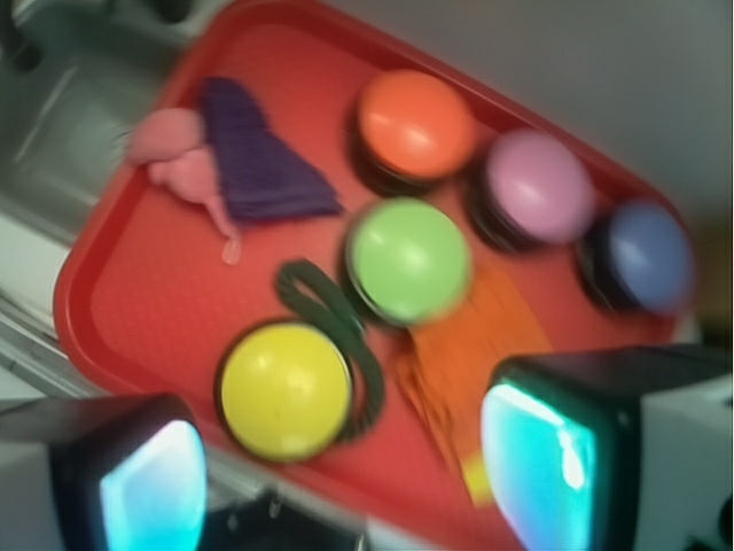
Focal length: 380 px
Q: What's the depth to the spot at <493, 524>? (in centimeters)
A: about 26.6 centimeters
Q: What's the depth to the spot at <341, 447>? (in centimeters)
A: about 26.0 centimeters
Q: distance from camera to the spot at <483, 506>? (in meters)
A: about 0.266 meters
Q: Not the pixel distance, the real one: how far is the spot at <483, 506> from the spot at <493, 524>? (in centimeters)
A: about 1.6 centimeters
